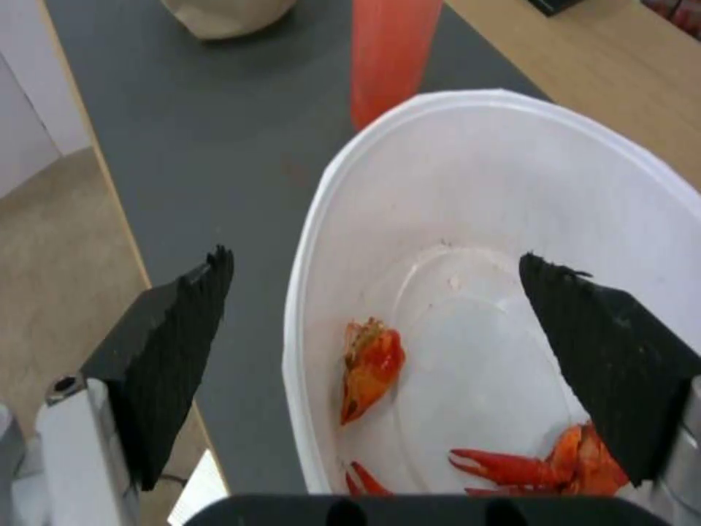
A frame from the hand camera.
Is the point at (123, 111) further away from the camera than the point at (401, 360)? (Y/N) Y
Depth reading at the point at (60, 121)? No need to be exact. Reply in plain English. The point at (60, 121) sits 1183 mm from the camera.
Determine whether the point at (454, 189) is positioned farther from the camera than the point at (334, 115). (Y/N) N
